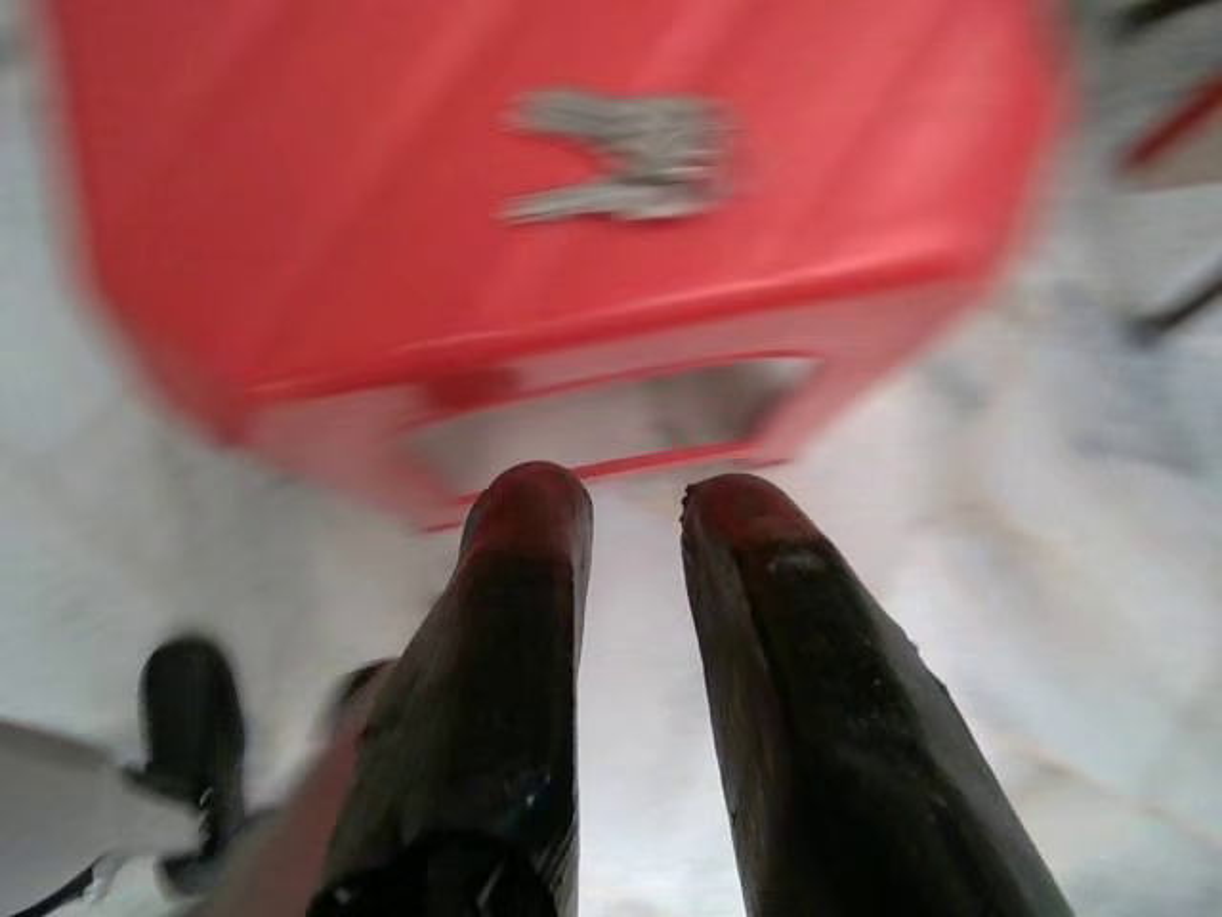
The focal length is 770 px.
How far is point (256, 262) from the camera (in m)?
0.205
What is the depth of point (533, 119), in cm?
20.4
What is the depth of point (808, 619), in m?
0.064
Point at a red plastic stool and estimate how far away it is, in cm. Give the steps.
Pixel: (298, 167)
Endpoints: (92, 262), (997, 262)
Size in the image = 997 - 92 = 905 px
Physical size: about 24.4 cm
Depth = focal length * physical size / size in the image = 770 * 24.4 / 905 = 20.8 cm
